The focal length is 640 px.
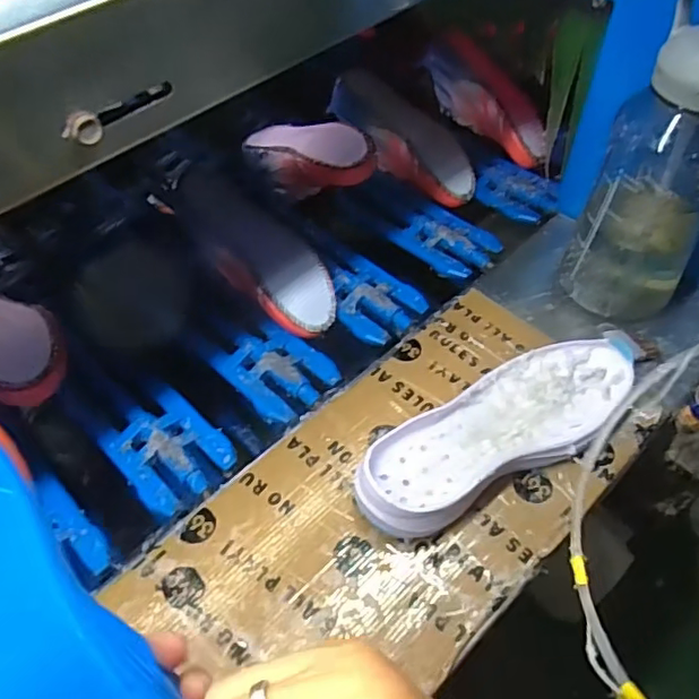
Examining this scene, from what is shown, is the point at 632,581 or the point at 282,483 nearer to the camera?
the point at 282,483

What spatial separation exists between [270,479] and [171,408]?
161 mm

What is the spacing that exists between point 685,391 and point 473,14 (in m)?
0.526

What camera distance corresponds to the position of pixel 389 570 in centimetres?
52.2

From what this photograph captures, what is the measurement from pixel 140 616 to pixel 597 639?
13.18 inches

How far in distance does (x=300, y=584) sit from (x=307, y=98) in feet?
2.594

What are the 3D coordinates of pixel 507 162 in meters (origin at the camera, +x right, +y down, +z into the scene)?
(0.226, -0.268, 0.915)

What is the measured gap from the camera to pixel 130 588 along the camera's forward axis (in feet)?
1.689

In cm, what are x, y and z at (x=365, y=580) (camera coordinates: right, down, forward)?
(1.3, 18.7, 51.8)

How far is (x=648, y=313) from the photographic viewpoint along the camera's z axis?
703 mm

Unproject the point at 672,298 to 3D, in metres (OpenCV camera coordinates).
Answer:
(0.357, -0.057, 0.708)

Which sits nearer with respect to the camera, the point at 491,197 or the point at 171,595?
the point at 171,595

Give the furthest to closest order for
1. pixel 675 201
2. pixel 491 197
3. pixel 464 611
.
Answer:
pixel 491 197
pixel 675 201
pixel 464 611

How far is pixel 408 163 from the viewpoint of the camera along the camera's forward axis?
85.3 cm

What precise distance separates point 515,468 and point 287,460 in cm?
20.1

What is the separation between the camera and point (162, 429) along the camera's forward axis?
0.648 metres

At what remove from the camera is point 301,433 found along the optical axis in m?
0.599

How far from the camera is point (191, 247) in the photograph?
763 mm

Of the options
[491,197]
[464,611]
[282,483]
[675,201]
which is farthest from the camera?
[491,197]

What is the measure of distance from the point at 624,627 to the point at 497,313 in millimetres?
1001

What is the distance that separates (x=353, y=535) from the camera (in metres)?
0.540

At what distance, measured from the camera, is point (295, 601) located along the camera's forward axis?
1.665ft

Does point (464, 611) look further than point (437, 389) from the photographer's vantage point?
No
